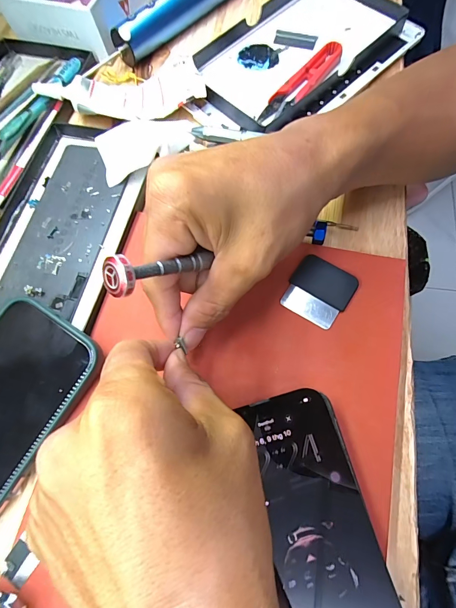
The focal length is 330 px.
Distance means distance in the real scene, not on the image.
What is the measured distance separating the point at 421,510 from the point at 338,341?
0.800 feet

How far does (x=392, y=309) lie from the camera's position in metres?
0.214

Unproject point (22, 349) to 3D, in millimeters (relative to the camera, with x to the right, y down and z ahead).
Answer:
(-125, 28, 201)

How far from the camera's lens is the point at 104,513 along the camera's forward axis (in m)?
0.094

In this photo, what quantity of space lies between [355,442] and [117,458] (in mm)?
144

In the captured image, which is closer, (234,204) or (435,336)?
(234,204)

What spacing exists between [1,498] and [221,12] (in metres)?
0.437

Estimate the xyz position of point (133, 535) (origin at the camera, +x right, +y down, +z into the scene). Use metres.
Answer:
(-0.027, 0.065, 0.093)

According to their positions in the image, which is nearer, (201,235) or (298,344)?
(201,235)

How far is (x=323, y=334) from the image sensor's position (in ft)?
0.690

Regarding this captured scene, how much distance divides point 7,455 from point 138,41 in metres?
0.332

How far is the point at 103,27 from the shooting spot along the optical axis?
11.12 inches

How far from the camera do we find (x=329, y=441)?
17.8 cm

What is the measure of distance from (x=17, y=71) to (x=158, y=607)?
41.6cm

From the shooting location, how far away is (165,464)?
0.099 meters

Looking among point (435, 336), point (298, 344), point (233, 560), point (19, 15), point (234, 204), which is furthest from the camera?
point (435, 336)

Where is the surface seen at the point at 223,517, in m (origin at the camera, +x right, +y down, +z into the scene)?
(-0.001, 0.066, 0.102)

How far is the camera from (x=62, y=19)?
0.917 feet

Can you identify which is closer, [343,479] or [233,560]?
[233,560]

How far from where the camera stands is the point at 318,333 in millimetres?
211

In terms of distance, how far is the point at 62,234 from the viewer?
9.85 inches

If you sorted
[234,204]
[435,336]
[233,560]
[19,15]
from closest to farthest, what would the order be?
[233,560] → [234,204] → [19,15] → [435,336]
